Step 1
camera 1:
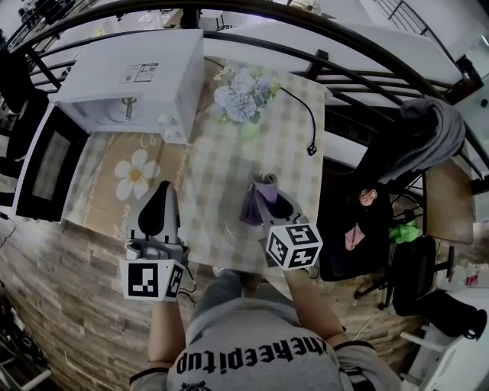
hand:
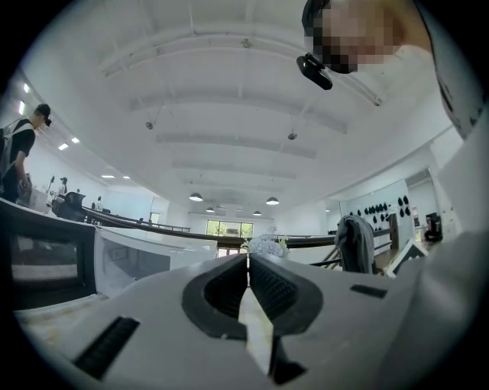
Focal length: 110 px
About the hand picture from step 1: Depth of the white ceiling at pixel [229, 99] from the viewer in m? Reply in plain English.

Depth: 1.98 meters.

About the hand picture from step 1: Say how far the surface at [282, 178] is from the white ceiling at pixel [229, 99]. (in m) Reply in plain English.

Somewhere around 3.43 meters.

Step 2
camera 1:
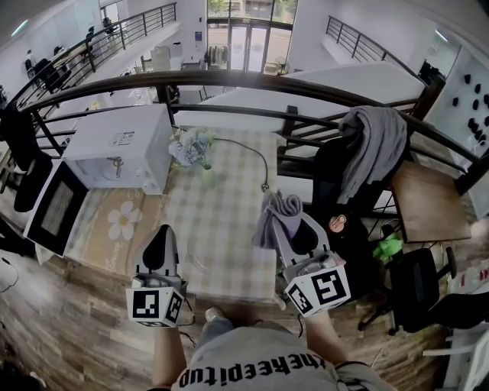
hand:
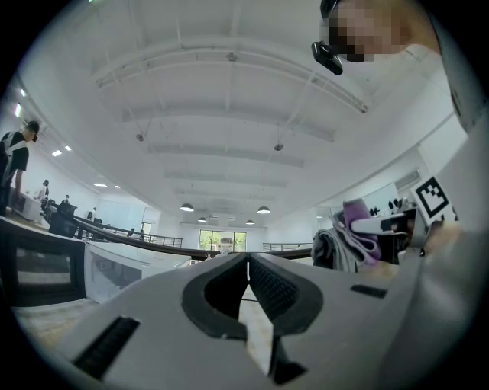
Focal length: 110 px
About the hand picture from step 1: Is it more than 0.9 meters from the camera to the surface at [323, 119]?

Yes

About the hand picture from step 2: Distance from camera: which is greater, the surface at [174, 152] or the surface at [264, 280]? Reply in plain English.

The surface at [174, 152] is further away.

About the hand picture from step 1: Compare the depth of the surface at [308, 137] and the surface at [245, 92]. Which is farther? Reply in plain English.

The surface at [308, 137].

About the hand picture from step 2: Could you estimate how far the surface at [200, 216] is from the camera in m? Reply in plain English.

Roughly 6.18 meters.

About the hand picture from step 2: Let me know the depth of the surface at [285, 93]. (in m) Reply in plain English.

Roughly 1.69 meters.

